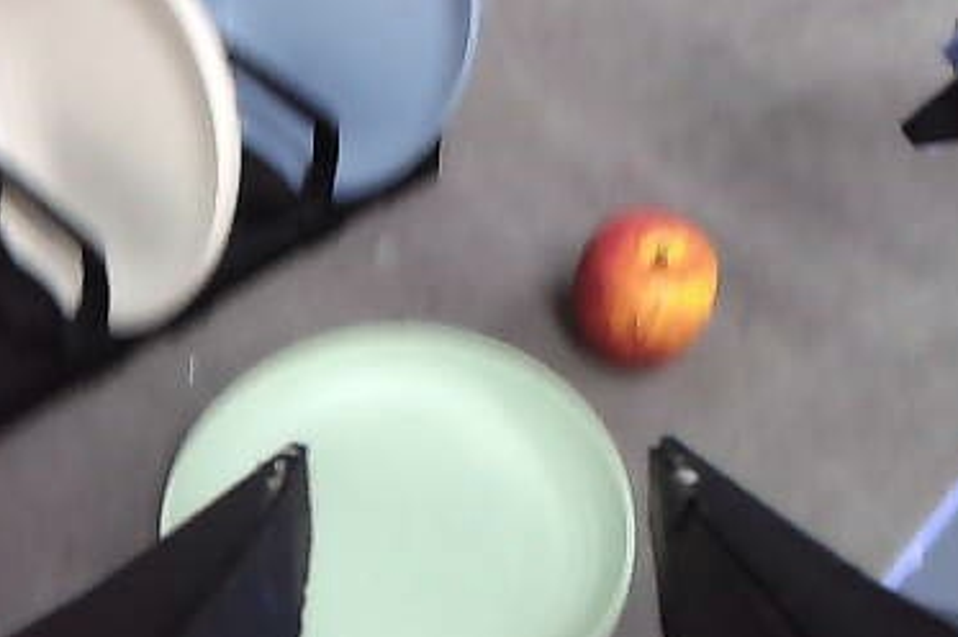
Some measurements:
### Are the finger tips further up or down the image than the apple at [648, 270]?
The finger tips are further down in the image.

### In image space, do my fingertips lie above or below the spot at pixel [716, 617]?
The fingertips appear above the spot at pixel [716, 617] in the 2D image.

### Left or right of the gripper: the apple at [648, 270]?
Relative to the gripper, the apple at [648, 270] is on the right.

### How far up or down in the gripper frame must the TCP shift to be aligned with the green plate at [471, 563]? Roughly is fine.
The up/down move of the end effector in its own frame that lines it up with the green plate at [471, 563] is 23 cm down.

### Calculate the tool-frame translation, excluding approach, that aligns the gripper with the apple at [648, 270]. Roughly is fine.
The in-plane displacement from the gripper axis to the apple at [648, 270] amounts to 8 cm right and 13 cm down.

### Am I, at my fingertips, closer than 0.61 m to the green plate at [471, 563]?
yes

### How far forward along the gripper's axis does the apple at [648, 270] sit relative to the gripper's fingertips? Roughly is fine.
Moving straight along its axis, the tool tip reaches the level of the apple at [648, 270] after 40 cm.

